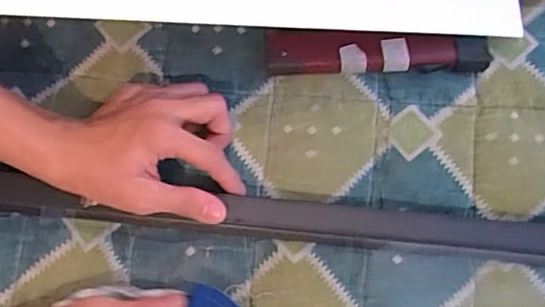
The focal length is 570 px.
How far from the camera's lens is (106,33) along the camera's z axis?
0.443 m

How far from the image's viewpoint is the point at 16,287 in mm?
404

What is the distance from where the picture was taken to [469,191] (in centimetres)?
41.7

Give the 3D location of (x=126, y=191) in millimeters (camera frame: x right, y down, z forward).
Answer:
(-95, 25, 372)

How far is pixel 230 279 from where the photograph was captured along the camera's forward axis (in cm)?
40.2

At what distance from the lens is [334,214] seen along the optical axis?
0.405m

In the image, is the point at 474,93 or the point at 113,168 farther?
the point at 474,93

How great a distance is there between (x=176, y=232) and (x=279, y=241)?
75 millimetres

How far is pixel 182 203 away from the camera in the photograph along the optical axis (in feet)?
1.272

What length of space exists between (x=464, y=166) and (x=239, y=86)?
0.178m

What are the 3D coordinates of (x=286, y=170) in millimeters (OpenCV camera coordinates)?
(10, 12, 424)

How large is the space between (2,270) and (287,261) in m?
0.203

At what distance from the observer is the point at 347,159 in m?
0.423

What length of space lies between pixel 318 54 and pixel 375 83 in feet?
0.170

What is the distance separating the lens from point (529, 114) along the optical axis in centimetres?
42.9

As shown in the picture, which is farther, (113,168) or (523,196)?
(523,196)

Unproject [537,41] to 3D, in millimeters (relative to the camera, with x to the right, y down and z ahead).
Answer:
(204, -86, 440)

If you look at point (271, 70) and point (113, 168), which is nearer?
point (113, 168)

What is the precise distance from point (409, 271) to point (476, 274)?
48mm

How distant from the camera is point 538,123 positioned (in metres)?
0.425

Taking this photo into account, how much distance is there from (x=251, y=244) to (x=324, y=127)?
102 mm
